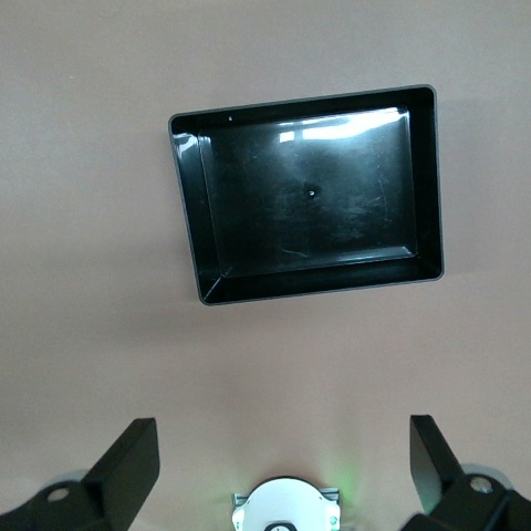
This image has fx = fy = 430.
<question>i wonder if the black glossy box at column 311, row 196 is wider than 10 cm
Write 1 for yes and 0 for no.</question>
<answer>1</answer>
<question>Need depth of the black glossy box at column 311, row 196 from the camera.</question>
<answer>62.4 cm.</answer>
